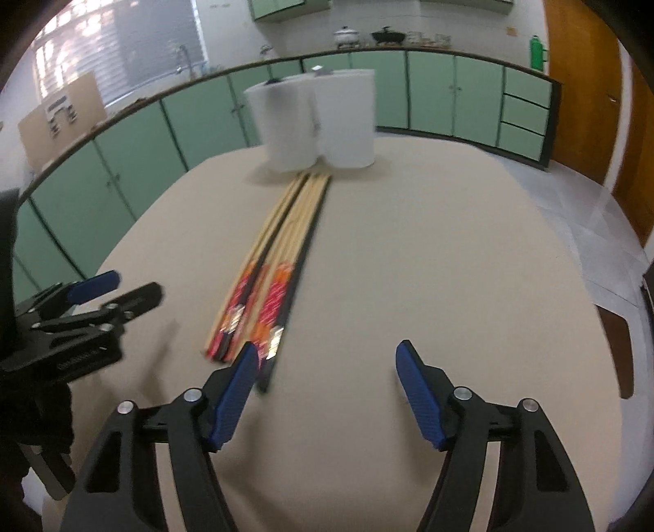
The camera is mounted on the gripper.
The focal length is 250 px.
what's the gap in depth from the spot at (x=211, y=393) to the spot at (x=525, y=368)
In centimeters, please. A rough figure will do. Return JSON.
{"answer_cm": 3}
what's the gap in depth from the spot at (x=339, y=172) to the spot at (x=474, y=120)
In centimeters, please. A rough figure will do. Return JSON.
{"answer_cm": 105}
what's the gap in depth from the spot at (x=364, y=436) to the spot at (x=174, y=384)
In centimeters, please. A rough figure will do. Return JSON.
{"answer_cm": 3}
Compute the depth of the spot at (x=404, y=90) in camera coordinates. In centimeters, please. A rough figure will do. Return JSON.
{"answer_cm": 144}
